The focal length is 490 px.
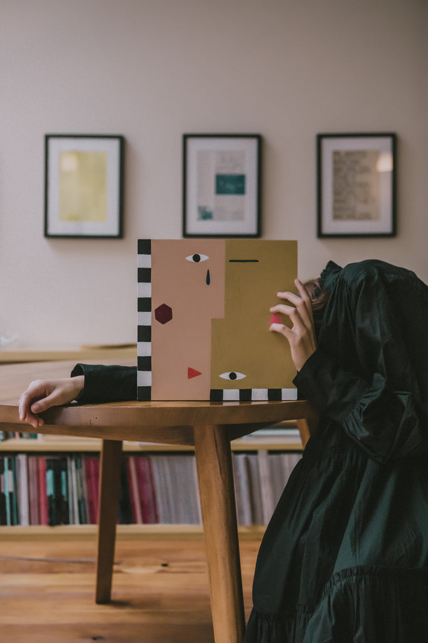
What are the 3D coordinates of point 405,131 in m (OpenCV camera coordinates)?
(0.81, -0.80, 2.09)

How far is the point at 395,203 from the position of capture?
81.7 inches

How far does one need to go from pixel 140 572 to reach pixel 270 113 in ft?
6.00

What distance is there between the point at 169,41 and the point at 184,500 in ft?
6.14

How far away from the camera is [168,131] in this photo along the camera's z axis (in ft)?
6.81

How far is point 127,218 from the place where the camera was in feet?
6.86

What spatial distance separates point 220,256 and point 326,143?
1499 millimetres

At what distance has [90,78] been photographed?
2.08 metres

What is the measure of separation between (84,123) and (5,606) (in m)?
1.78

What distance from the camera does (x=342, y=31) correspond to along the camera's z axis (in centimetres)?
207

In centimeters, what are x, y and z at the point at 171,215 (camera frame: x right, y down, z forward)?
(-18, -45, 209)

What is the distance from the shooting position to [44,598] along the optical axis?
146 centimetres

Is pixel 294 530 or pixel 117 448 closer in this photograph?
pixel 294 530

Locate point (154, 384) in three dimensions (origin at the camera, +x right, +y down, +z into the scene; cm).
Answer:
(-10, 10, 80)

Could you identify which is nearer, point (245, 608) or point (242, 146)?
point (245, 608)

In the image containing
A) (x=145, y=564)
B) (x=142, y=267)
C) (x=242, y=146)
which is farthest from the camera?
(x=242, y=146)

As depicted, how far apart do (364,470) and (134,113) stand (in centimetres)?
178

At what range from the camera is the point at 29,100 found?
82.1 inches

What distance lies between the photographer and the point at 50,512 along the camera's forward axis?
188 cm

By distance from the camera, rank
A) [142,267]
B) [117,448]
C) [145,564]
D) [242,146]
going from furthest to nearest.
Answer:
[242,146] → [145,564] → [117,448] → [142,267]

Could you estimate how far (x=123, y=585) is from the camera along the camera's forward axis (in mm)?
1539

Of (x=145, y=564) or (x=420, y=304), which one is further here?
(x=145, y=564)

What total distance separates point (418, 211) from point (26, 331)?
1.74 m
